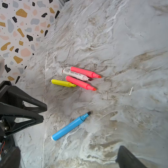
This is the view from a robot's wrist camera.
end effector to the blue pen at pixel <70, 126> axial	5.5 inches
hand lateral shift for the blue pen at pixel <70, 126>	0.2 inches right
